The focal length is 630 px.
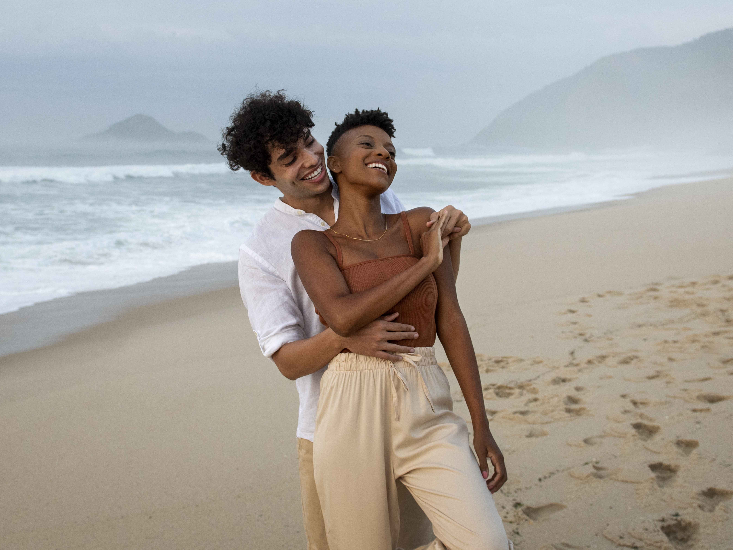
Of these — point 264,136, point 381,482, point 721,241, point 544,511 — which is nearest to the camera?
point 381,482

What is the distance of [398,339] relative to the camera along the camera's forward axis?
5.76 feet

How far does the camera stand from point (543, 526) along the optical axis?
2.80 m

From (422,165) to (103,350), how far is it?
33.0 meters

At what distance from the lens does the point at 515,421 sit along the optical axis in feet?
12.3

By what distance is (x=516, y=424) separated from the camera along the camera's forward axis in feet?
12.2

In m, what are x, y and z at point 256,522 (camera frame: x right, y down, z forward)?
(-0.52, 1.17, 2.99)

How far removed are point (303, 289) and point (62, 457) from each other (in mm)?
2490

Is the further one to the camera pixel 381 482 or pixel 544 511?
pixel 544 511

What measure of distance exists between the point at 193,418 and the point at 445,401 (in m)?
2.76

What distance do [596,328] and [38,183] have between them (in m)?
20.2

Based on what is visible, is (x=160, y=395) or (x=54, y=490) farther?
(x=160, y=395)

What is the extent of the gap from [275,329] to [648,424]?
258cm

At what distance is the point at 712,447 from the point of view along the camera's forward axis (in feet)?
10.6

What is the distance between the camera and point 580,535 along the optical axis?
2727mm

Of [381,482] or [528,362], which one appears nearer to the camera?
[381,482]

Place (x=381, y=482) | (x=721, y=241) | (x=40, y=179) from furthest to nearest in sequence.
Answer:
(x=40, y=179)
(x=721, y=241)
(x=381, y=482)

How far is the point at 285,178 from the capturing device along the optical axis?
2.07 meters

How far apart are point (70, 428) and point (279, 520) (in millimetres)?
1802

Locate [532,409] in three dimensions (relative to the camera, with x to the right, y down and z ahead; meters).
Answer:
(1.02, 0.83, 3.91)

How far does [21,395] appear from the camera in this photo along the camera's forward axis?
450cm

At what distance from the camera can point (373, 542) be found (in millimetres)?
1684

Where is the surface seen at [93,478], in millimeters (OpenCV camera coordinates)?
(-1479, 1103, 3413)
